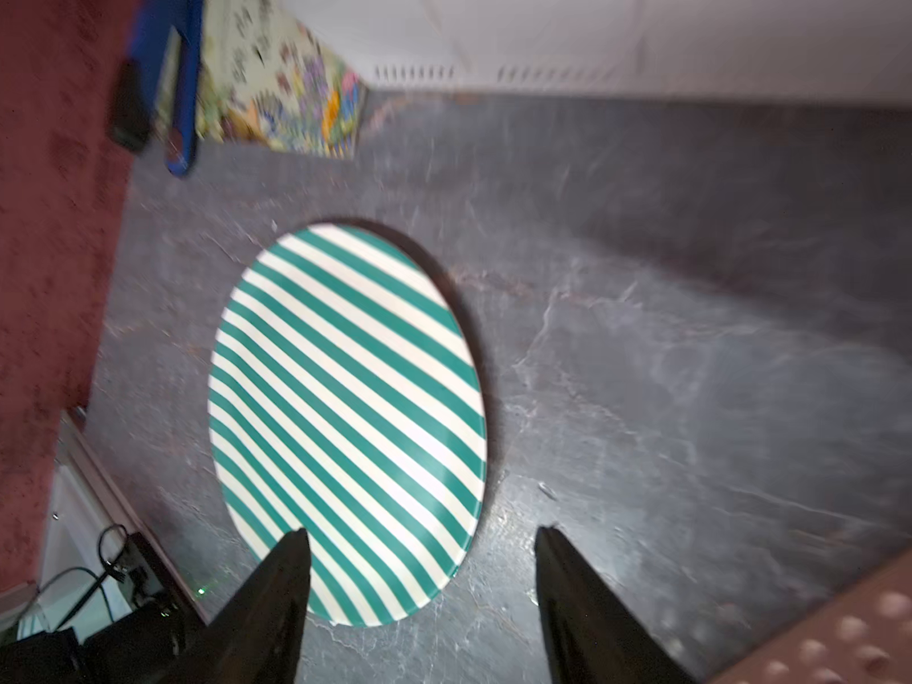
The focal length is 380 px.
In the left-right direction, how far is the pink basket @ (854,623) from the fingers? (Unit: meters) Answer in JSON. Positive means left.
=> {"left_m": -0.15}
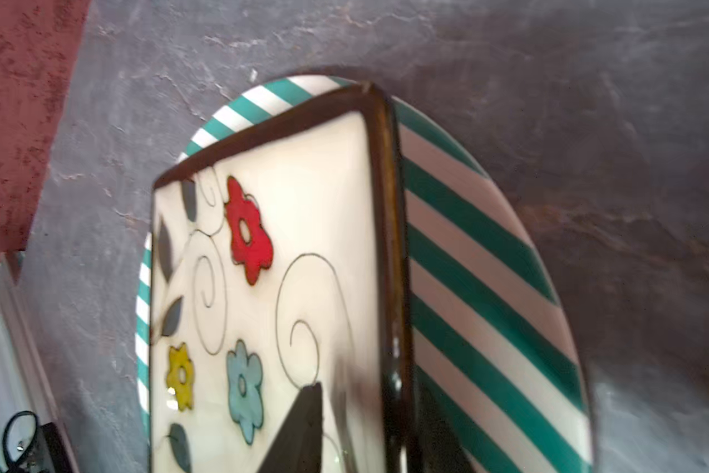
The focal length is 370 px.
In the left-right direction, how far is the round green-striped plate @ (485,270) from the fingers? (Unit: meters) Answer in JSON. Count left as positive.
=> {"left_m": -0.04}
